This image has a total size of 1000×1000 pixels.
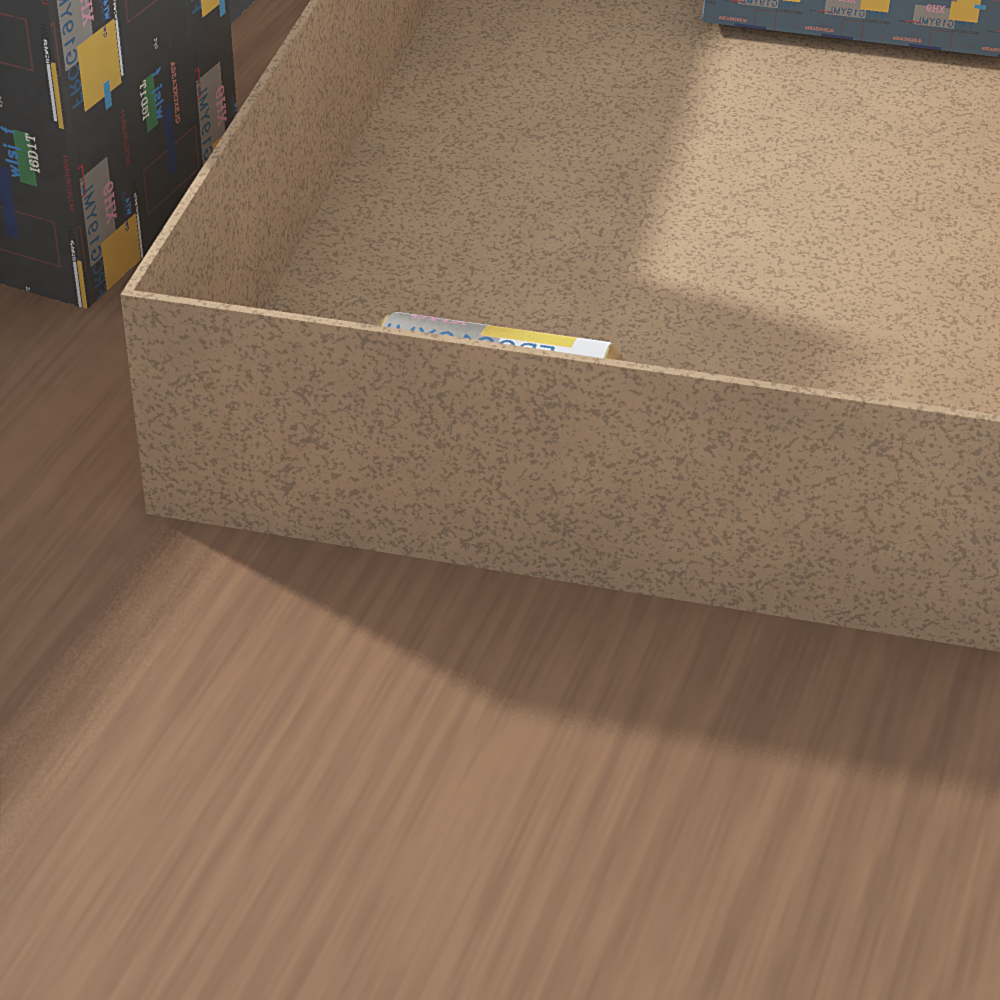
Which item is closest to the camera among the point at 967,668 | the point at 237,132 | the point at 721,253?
the point at 967,668

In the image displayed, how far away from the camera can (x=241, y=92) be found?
1.259 meters

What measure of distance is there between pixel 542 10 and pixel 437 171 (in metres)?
0.208

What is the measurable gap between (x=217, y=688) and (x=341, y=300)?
0.282m

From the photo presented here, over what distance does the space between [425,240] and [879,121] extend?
0.295 meters

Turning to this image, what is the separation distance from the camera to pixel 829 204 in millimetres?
1167

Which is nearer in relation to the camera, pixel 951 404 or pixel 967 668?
pixel 967 668

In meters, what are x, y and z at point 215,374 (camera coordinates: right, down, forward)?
(-0.121, -0.053, 0.898)

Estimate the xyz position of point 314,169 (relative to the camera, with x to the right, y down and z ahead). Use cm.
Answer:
(-10.0, -17.7, 113.3)

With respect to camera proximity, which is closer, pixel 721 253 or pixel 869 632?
pixel 869 632

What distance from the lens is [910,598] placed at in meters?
0.891

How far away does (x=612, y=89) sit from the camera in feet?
4.144

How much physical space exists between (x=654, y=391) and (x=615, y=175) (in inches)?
14.26

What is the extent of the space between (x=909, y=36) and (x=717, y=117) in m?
0.145

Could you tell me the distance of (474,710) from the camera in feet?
2.843

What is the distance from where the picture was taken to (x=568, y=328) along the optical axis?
107.2 centimetres

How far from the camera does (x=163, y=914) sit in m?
0.783

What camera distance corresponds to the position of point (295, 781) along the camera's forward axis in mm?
835

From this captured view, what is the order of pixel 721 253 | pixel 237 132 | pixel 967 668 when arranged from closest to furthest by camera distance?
pixel 967 668
pixel 237 132
pixel 721 253

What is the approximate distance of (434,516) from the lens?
0.921 meters

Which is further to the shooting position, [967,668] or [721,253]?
[721,253]

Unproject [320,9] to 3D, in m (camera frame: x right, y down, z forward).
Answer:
(-0.093, -0.255, 1.097)

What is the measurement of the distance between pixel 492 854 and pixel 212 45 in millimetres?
515
